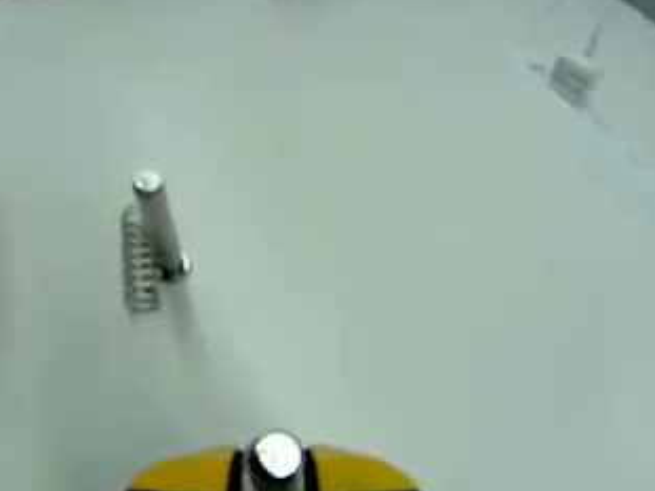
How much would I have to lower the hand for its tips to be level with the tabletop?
3.1 cm

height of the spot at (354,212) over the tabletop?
0.0 cm

